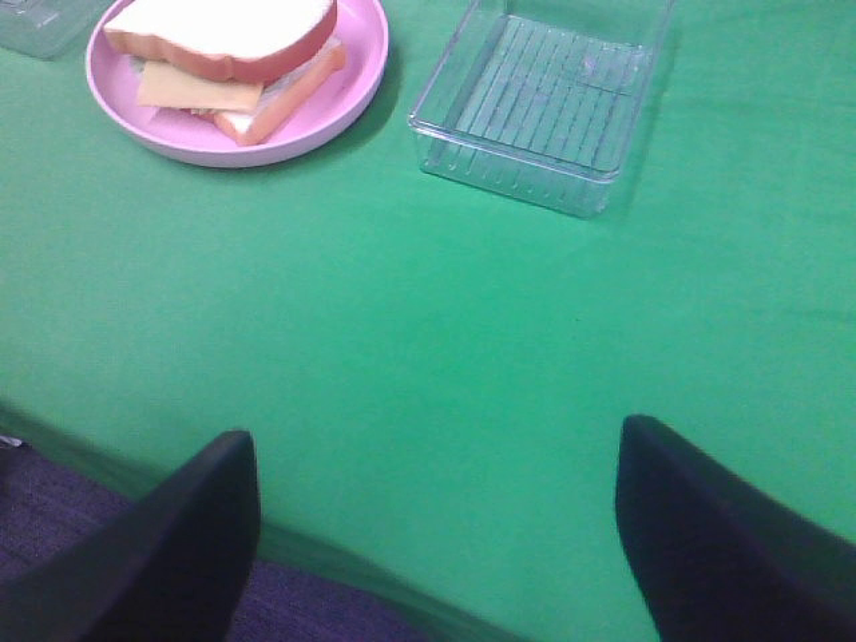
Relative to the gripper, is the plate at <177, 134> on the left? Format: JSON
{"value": true}
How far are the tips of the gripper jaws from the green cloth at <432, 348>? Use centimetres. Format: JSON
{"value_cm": 26.3}
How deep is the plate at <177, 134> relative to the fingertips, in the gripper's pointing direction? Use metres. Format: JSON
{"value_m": 0.364}
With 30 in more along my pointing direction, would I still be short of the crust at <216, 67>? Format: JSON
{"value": false}
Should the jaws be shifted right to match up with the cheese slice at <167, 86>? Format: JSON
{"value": false}
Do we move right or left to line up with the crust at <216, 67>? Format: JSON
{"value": "left"}
